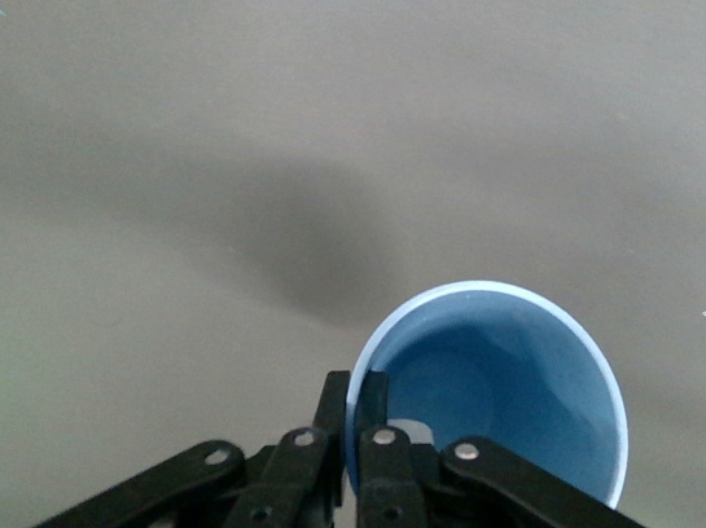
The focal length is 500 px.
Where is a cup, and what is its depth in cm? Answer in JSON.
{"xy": [482, 357], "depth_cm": 20.9}
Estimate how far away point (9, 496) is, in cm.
46.1
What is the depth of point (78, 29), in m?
0.260
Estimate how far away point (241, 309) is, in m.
0.340
